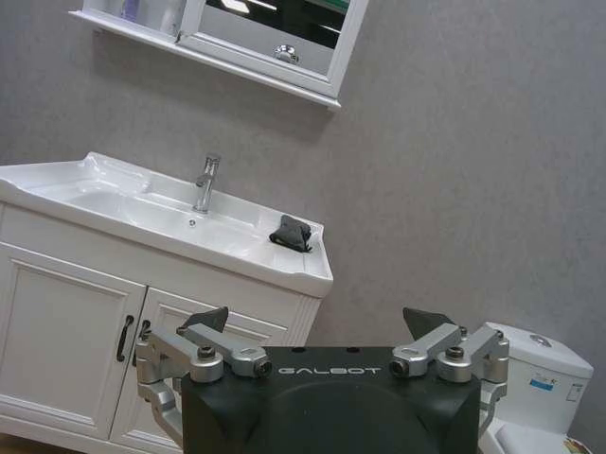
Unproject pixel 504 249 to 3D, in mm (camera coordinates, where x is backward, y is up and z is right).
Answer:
(-1219, -74, 688)

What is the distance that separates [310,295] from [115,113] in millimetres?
870

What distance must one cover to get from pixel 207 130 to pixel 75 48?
46.7 centimetres

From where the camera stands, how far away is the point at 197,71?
3.686ft

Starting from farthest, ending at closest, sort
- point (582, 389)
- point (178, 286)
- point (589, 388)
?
point (589, 388)
point (582, 389)
point (178, 286)

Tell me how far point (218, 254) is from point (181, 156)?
551 mm

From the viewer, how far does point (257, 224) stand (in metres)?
1.18

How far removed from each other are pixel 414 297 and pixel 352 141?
1.870 feet

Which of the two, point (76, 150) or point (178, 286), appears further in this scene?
point (76, 150)

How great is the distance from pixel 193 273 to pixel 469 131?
3.068ft

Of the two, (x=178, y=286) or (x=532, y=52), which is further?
(x=532, y=52)

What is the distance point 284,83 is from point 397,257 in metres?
0.66

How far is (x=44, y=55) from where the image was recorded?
1116 millimetres

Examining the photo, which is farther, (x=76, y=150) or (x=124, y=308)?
(x=76, y=150)

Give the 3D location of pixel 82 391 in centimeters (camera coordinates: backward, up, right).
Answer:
(-85.0, -38.6, -50.7)

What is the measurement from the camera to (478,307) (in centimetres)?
126.1

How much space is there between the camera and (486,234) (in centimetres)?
121.0

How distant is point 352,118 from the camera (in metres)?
1.15

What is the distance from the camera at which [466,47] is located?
1.10m

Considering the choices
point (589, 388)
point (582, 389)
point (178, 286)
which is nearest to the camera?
point (178, 286)

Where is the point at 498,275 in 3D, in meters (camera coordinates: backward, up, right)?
(-1.237, -0.165, 0.679)

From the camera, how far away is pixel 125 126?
1.16 metres

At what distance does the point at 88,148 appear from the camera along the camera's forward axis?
1.17 meters
